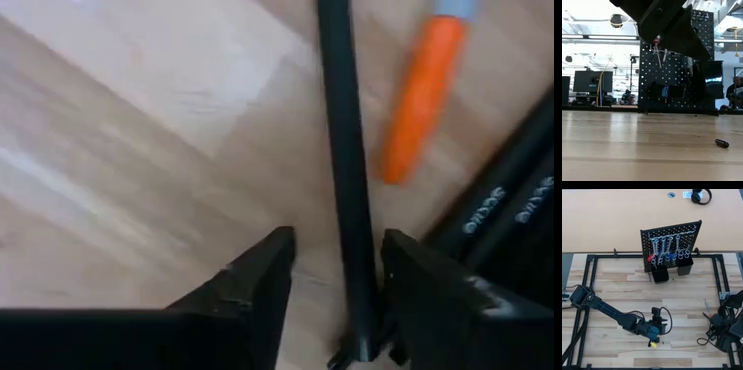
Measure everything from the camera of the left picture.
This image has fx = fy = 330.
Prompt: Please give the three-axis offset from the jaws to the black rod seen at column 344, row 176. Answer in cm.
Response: Travel 0 centimetres right, 2 centimetres up and 0 centimetres forward.

